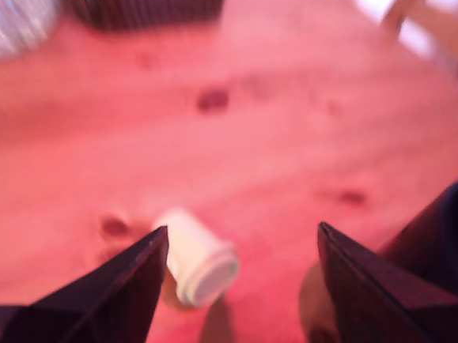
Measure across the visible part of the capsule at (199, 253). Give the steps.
True size ≈ 4.7 cm
Edges: (183, 208), (216, 300)
Apparent size = √((216 - 183)² + (300 - 208)²) = 98 px
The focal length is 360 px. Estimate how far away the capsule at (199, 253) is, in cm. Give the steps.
Depth = focal length · true size / apparent size = 360 · 4.7 / 98 = 17.3 cm
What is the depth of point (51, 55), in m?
0.274
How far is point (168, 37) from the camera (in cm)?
32.1
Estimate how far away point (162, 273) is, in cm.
12.4
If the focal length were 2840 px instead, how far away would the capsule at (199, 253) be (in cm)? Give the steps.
Depth = focal length · true size / apparent size = 2840 · 4.7 / 98 = 136.2 cm
